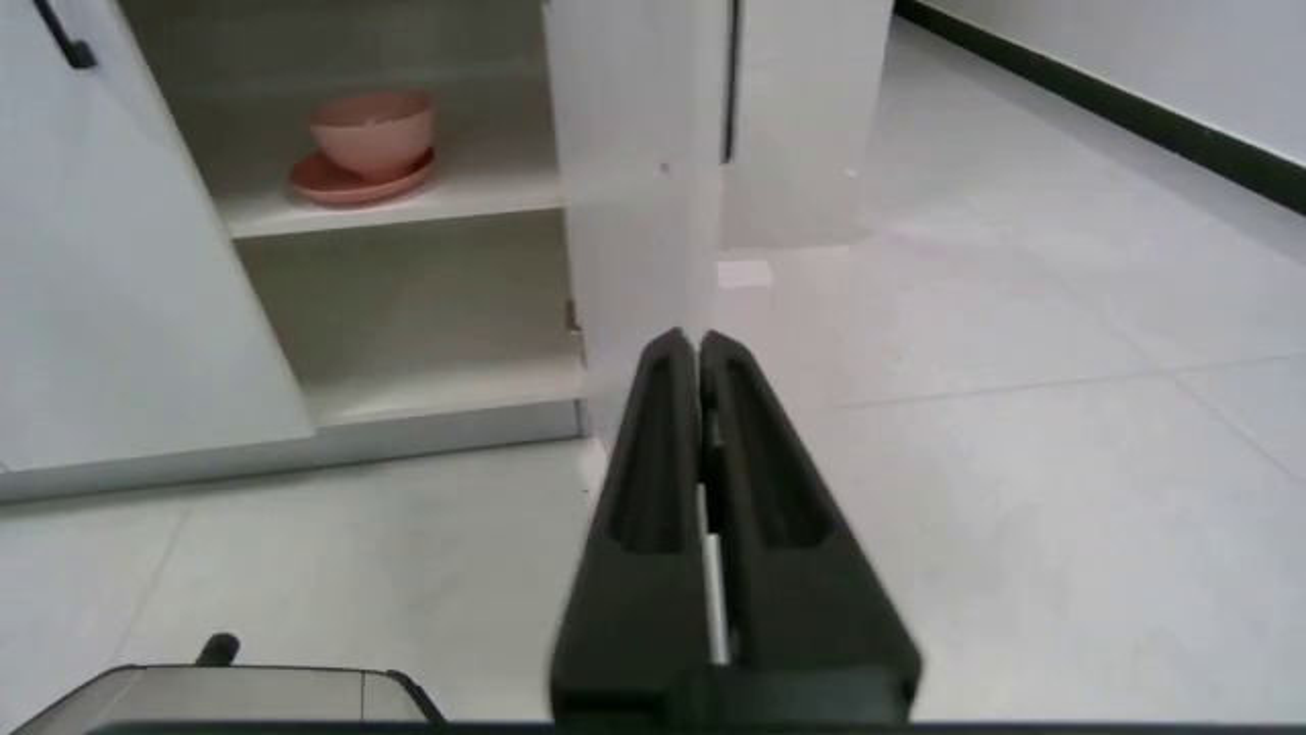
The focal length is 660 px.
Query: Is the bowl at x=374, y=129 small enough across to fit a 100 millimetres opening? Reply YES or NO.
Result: NO.
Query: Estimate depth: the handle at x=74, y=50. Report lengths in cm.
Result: Estimated at 54.2 centimetres.
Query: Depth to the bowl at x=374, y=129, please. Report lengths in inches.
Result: Somewhere near 27.2 inches.
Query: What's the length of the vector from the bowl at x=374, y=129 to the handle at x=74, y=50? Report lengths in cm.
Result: Around 24.2 centimetres.
